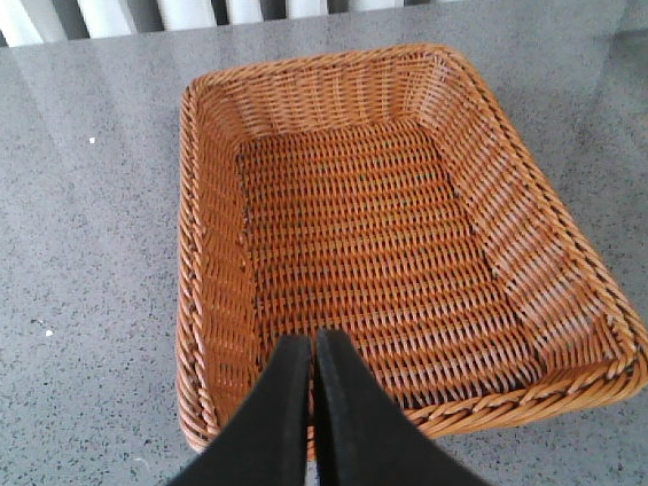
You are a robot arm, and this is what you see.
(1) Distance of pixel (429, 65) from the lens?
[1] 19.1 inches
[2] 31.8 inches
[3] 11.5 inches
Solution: 1
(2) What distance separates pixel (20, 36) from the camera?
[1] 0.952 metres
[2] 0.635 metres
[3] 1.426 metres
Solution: 2
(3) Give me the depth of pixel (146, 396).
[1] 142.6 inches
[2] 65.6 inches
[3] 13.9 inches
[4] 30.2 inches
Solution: 3
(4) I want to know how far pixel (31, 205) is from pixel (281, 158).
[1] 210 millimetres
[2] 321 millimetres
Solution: 1
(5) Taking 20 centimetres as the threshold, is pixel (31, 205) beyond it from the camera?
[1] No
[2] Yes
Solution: 2
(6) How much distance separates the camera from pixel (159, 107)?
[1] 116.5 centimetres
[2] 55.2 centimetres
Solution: 2
